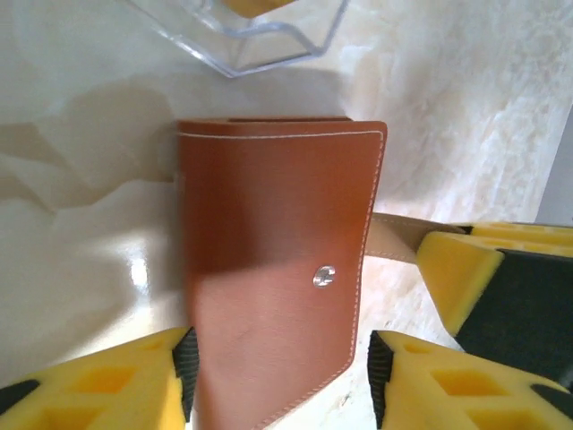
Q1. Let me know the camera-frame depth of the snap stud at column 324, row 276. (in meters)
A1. Close to 0.122 m.

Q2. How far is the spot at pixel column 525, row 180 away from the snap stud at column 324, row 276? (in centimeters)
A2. That's roughly 39.5 cm.

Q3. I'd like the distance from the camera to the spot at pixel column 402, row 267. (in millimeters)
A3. I'd estimate 226 mm.

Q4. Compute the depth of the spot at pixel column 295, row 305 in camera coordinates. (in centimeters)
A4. 11.7 cm.

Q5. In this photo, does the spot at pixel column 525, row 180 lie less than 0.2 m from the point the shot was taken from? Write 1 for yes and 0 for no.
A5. 0

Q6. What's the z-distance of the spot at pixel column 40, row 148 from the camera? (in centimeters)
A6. 7.4 cm, roughly.

